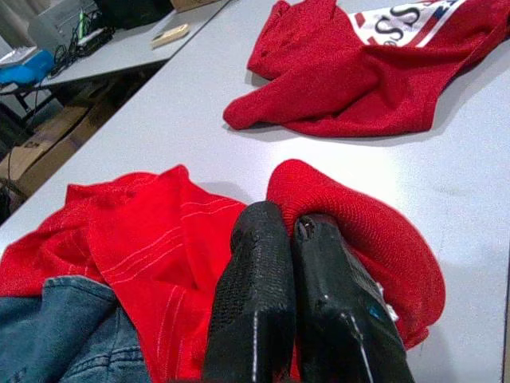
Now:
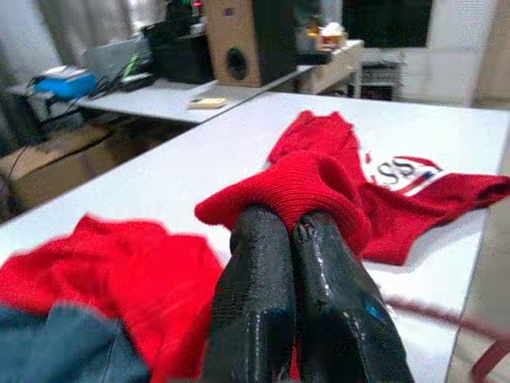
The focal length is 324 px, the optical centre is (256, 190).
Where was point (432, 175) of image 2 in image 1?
[444, 11]
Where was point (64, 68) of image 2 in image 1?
[14, 52]
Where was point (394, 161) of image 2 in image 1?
[392, 11]
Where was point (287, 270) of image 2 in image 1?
on the gripper
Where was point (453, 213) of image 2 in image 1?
[481, 49]
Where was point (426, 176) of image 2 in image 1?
[437, 16]
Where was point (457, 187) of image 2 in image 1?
[478, 15]
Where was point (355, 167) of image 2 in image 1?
[348, 36]
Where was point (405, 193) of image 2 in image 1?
[415, 45]
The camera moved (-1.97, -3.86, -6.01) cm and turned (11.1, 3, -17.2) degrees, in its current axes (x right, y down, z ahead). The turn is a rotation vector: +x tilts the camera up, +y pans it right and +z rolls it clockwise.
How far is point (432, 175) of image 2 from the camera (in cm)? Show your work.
Match in image 1: (444, 11)
Lens distortion: small
Without the rotation = (444, 11) rotated by (-11.1, -3, 17.2) degrees = (442, 142)
Parallax in y = 142 − 175 = -33 px
Pixels from centre = 142 − 190 = -48 px
Depth = (focal length × move down − pixels from centre × move ahead) ÷ parallax = (324 × (-3.86) − (-48) × (-6.01)) ÷ (-33) = (-1250.64 − 288.48) ÷ (-33) = -1539.12 ÷ (-33) = 46.6 cm
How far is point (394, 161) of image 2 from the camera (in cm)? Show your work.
Match in image 1: (392, 11)
Lens distortion: small
Without the rotation = (392, 11) rotated by (-11.1, -3, 17.2) degrees = (398, 128)
Parallax in y = 128 − 161 = -33 px
Pixels from centre = 128 − 190 = -62 px
Depth = (focal length × move down − pixels from centre × move ahead) ÷ parallax = (324 × (-3.86) − (-62) × (-6.01)) ÷ (-33) = (-1250.64 − 372.62) ÷ (-33) = -1623.26 ÷ (-33) = 49.2 cm
